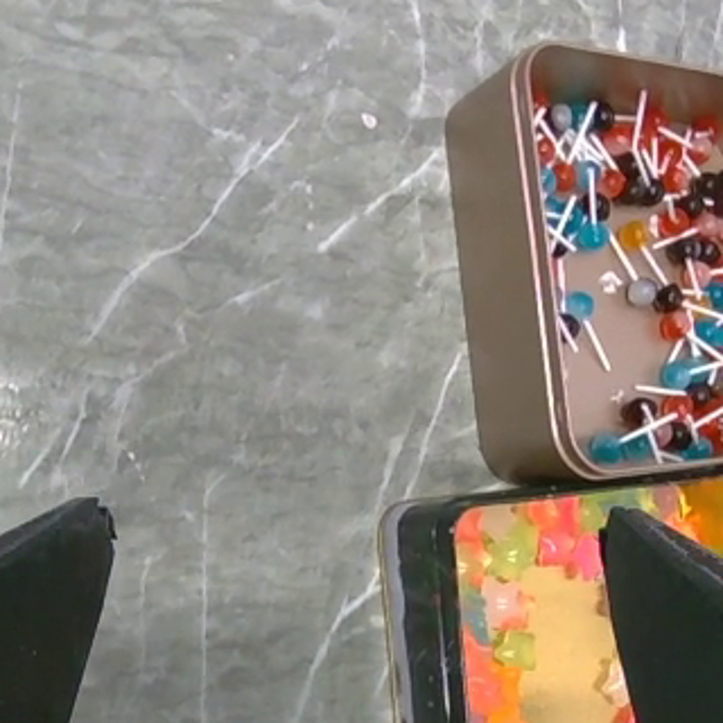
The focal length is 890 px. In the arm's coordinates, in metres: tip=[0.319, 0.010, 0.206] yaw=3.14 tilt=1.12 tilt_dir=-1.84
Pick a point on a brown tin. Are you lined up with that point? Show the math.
Brown tin: pixel (541, 396)
Where the gripper would land if lowered vertically: (119, 548)
Offset right in the image ≈ 0.152 m
Offset up in the image ≈ 0.062 m
Image right, in the arm's axes = (cos(yaw), sin(yaw)) = (cos(3.14), sin(3.14)) = (-1.000, 0.002)
Image up, in the arm's axes = (-sin(yaw), cos(yaw)) = (-0.002, -1.000)
Move = offset right · image right + offset up · image up = 0.152 · (-1.000, 0.002) + 0.062 · (-0.002, -1.000) = (-0.152, -0.062) m
Target = tip + move = (0.319, 0.010) + (-0.152, -0.062) = (0.167, -0.052) m
Length of the move = √((-0.152)² + (-0.062)²) = 0.164 m
Lined up (within 0.02 m)? 0.164 ≥ 0.02, so no
